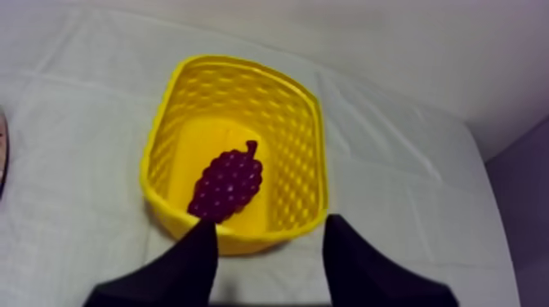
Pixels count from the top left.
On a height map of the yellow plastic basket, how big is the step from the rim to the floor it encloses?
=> about 11 centimetres
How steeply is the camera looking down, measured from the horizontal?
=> about 51 deg
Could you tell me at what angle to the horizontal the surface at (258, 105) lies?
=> about 82 deg
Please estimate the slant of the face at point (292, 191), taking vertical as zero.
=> about 15 deg
